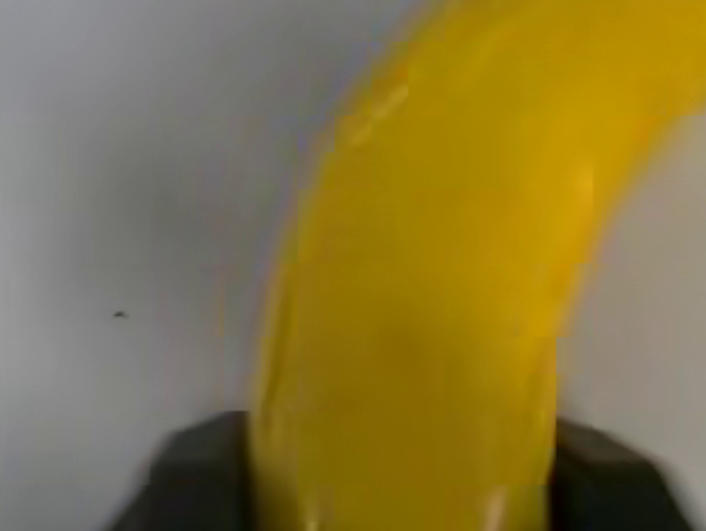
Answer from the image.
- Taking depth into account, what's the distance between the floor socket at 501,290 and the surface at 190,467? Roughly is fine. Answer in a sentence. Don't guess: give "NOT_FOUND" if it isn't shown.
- NOT_FOUND
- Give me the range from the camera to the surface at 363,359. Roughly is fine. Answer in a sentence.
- Measured from the camera, the surface at 363,359 is 7 cm away.
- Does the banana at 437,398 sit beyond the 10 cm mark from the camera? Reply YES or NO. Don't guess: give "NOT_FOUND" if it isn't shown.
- NO.
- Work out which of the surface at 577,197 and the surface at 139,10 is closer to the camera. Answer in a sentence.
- Depth-wise, of the surface at 577,197 and the surface at 139,10, the nearer is the surface at 577,197.
